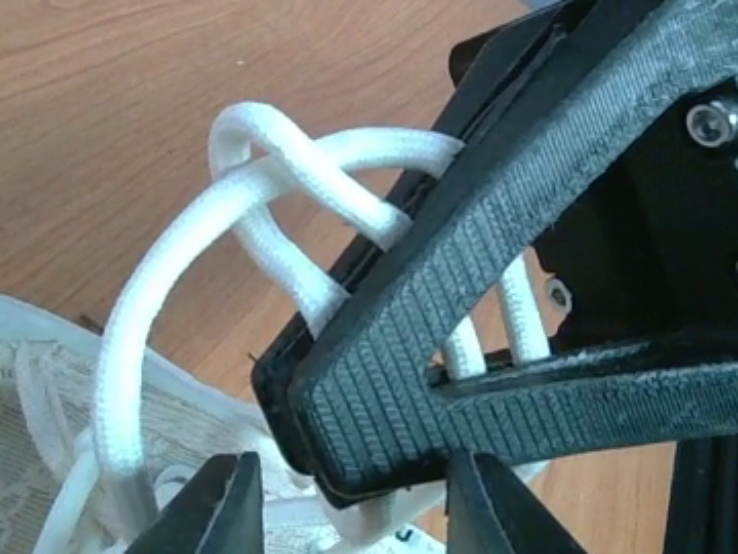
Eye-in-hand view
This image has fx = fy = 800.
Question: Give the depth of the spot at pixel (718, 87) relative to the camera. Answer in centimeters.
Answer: 10.1 cm

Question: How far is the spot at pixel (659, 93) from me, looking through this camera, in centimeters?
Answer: 9.7 cm

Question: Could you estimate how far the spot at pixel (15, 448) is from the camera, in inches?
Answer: 7.4 in

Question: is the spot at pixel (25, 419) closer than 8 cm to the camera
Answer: No

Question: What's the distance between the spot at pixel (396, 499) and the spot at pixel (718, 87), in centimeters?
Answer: 6.5 cm

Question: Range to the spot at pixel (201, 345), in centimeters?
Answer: 25.4 cm

